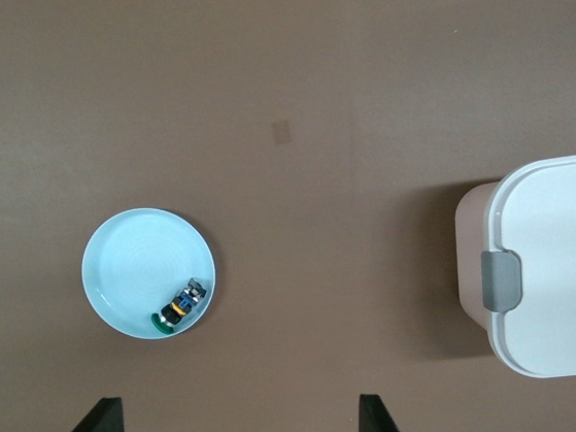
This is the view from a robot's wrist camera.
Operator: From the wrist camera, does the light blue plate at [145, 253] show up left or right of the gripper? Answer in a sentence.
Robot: For alignment with the light blue plate at [145, 253], the direction of travel is left.
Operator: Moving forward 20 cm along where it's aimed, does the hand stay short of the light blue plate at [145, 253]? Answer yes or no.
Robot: yes
